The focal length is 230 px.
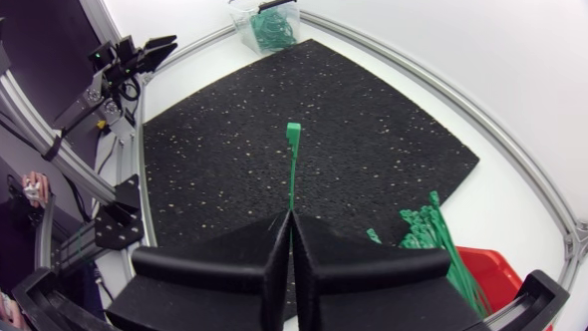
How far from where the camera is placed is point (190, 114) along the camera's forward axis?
0.53 m

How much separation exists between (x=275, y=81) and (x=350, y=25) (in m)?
0.35

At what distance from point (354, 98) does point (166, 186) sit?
1.435 ft

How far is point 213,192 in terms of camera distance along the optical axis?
1.272 ft

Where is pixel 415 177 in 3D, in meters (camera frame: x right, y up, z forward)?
(0.201, -0.022, 0.339)

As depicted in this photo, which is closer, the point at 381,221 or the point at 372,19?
the point at 381,221

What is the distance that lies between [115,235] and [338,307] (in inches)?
18.78

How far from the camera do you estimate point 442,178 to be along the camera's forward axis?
32.6 centimetres

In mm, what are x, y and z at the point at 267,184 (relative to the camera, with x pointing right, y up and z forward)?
(-44, -33, 379)

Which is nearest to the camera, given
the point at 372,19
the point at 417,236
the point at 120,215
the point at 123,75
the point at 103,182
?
the point at 417,236

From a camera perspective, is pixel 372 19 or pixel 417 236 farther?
pixel 372 19

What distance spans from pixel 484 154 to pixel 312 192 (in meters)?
0.37

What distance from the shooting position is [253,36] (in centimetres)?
57.9

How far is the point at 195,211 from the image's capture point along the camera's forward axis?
0.37m

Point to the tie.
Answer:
[291, 171]

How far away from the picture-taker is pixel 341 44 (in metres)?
0.63

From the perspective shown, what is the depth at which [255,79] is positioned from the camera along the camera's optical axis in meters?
0.56

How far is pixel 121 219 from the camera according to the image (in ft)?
1.08
